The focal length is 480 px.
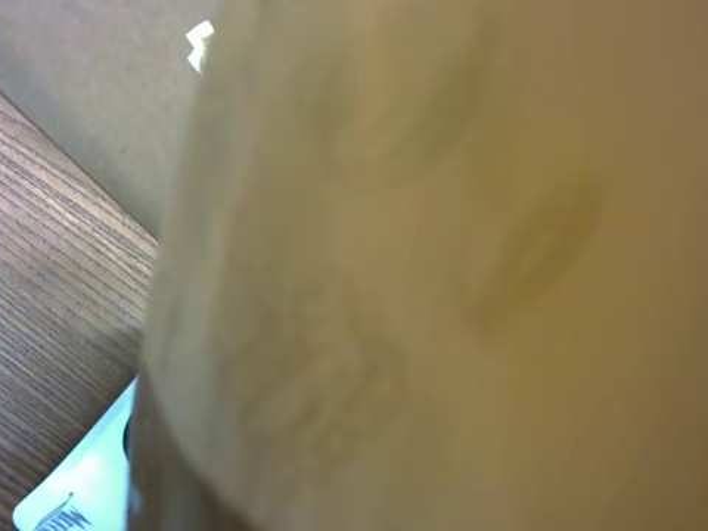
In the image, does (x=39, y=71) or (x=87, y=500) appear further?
(x=39, y=71)

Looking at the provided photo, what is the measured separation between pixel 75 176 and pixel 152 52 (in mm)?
91

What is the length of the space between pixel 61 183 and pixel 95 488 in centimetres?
18.7

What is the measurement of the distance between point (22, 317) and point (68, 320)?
0.020 metres

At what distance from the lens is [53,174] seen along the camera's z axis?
282mm

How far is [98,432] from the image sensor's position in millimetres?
178

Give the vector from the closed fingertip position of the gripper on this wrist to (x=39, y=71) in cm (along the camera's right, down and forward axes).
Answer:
(-19.4, -15.3, 19.7)

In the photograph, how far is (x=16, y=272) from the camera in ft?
0.797

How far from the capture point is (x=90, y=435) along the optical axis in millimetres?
177

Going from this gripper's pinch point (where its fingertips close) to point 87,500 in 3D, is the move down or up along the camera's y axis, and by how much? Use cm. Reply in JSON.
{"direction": "down", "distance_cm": 5.1}

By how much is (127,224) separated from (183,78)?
0.319 feet

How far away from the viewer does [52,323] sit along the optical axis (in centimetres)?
24.3

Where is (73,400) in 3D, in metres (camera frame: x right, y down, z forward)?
(-0.136, 0.065, 0.232)

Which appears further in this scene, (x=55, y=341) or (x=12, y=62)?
(x=12, y=62)

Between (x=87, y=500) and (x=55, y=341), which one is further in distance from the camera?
(x=55, y=341)

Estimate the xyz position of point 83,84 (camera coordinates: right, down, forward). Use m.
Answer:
(-0.162, -0.108, 0.287)

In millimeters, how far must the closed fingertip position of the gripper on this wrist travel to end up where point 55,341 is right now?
209

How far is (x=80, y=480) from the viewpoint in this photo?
6.79 inches

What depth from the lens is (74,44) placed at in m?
0.273

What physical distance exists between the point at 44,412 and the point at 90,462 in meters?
0.069

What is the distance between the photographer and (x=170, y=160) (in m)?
0.295

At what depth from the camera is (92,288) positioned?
26.5 centimetres

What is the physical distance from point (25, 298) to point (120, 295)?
46 mm

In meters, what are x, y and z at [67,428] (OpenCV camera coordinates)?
(-0.134, 0.076, 0.225)

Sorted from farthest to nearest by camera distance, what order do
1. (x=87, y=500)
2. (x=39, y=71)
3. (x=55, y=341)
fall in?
(x=39, y=71) > (x=55, y=341) > (x=87, y=500)

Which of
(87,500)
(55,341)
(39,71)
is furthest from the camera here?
(39,71)
